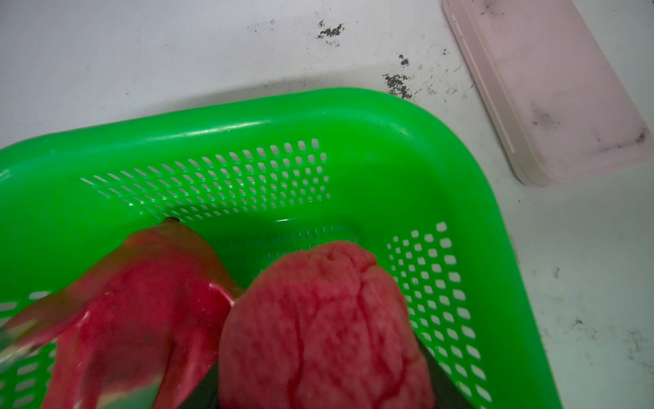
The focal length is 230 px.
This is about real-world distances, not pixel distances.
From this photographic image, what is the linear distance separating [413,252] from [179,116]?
14.2 centimetres

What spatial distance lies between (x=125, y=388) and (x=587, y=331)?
28.3 cm

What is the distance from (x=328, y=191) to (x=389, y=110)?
0.238 ft

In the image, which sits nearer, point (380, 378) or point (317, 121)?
point (380, 378)

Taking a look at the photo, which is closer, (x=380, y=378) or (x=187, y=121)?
(x=380, y=378)

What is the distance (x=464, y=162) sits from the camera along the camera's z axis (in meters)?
0.099

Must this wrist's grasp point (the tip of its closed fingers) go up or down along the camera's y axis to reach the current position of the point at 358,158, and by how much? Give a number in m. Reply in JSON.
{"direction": "up", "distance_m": 0.073}

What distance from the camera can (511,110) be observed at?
0.591ft

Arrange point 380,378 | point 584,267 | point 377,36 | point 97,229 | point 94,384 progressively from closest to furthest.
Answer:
point 380,378 → point 94,384 → point 97,229 → point 584,267 → point 377,36

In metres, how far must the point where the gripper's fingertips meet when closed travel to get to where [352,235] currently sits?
0.099

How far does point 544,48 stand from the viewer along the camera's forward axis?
18.6 cm

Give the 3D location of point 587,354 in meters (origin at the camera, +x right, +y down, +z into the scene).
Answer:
(0.189, 0.103, 0.165)

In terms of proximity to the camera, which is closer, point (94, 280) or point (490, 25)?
point (94, 280)

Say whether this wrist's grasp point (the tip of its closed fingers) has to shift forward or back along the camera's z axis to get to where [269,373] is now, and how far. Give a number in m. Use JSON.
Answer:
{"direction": "back", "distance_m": 0.036}

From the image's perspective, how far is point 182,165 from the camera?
0.403 feet

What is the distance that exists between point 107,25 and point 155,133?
0.854 feet

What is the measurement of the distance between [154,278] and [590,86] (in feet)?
1.049

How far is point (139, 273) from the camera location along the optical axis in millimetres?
112

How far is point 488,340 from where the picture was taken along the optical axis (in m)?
0.092

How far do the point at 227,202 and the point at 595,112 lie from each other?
0.279 m

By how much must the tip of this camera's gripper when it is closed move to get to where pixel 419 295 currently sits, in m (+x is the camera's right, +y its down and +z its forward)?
(0.057, 0.002, 0.042)

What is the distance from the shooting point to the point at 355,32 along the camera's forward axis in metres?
0.234

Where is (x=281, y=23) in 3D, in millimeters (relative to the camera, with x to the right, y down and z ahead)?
(-47, -175, 241)

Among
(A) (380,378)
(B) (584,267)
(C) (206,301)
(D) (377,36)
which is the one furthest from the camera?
(D) (377,36)

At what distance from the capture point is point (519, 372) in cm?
8.3

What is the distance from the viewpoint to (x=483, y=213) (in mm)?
94

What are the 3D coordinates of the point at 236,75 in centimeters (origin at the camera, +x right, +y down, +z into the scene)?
(-8.9, -11.8, 23.0)
